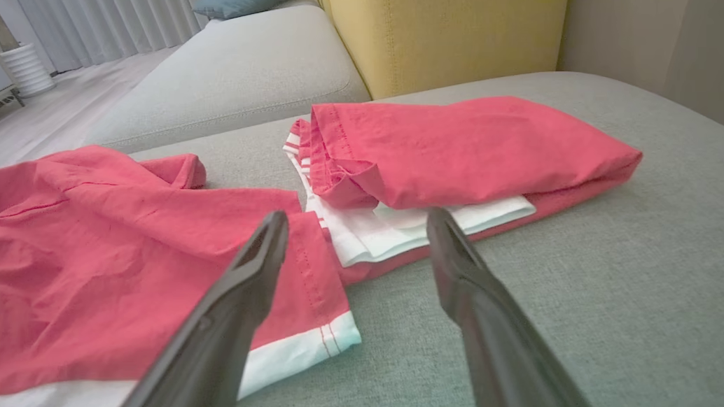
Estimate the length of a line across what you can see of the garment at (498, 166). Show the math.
Actual size: about 22.3 cm
Opposite edges: (308, 175), (639, 161)
Size in pixels = sqrt((639 - 308)^2 + (175 - 161)^2) = 331 px
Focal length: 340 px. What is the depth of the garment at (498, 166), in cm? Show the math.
Distance = focal length * actual size / size in pixels = 340 * 22.3 / 331 = 22.9 cm
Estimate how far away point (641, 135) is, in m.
0.29
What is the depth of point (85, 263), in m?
0.23
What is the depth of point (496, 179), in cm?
22.0
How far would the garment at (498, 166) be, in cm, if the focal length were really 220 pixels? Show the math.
Distance = focal length * actual size / size in pixels = 220 * 22.3 / 331 = 14.8 cm
